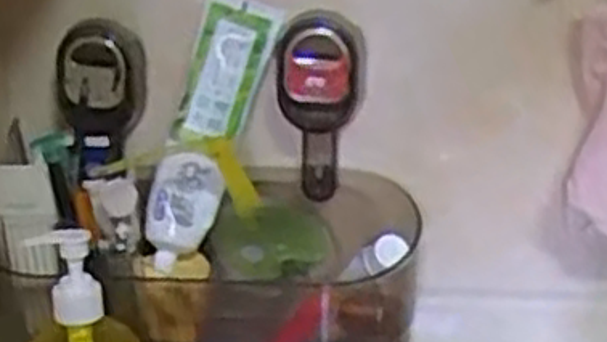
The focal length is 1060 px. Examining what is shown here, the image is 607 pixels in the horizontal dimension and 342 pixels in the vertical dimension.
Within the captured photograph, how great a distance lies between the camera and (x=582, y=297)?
79.4cm

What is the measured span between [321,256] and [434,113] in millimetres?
134

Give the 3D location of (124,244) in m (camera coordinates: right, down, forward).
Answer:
(-0.125, 0.051, 0.729)

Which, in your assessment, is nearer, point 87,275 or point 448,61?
point 87,275

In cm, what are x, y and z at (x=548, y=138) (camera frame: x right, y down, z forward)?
(17.5, -2.3, 76.7)

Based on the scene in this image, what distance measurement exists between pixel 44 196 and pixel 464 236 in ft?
1.017

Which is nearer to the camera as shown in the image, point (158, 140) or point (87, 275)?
point (87, 275)

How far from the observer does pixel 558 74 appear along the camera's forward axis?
2.457 ft

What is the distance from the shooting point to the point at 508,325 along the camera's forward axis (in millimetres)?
806

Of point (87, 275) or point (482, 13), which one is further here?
point (482, 13)

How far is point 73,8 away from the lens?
789 millimetres

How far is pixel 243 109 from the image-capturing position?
0.748m

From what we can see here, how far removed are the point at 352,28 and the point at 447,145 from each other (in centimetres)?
11.1

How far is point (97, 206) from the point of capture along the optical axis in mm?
707

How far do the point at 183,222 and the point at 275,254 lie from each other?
0.266 feet

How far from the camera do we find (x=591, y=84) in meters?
0.719

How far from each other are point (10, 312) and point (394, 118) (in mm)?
311

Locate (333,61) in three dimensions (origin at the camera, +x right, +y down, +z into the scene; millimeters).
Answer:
(20, -75, 737)

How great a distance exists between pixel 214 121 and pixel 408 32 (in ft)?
0.487

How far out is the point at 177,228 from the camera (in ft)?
2.429

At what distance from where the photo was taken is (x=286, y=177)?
812 millimetres
